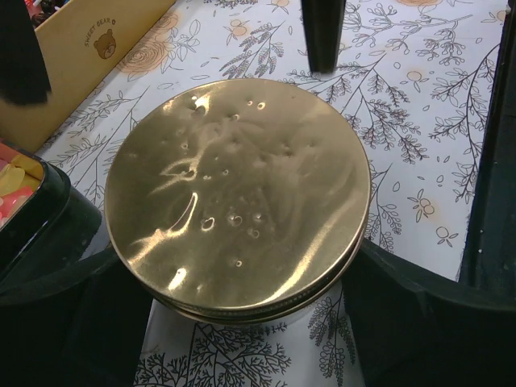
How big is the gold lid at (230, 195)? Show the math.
Physical size ≈ 7.8 cm
Edge pixels: (106, 195), (369, 195)
Size in pixels = 369 − 106 = 263 px
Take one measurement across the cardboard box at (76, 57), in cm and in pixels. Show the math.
Physical size ≈ 5.0 cm
Edge pixels: (41, 25), (101, 80)
Size in pixels = √((101 − 41)² + (80 − 25)²) = 81 px
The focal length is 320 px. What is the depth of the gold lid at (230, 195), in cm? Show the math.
Depth = focal length × physical size ÷ size in pixels = 320 × 7.8 ÷ 263 = 9.5 cm
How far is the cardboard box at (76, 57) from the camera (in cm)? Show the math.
Depth = focal length × physical size ÷ size in pixels = 320 × 5.0 ÷ 81 = 19.8 cm
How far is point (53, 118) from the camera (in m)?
0.201
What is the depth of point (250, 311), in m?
0.078
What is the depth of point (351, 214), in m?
0.086
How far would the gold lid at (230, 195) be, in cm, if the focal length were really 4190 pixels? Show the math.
Depth = focal length × physical size ÷ size in pixels = 4190 × 7.8 ÷ 263 = 124.3 cm
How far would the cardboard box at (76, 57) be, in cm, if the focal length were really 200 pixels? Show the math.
Depth = focal length × physical size ÷ size in pixels = 200 × 5.0 ÷ 81 = 12.3 cm
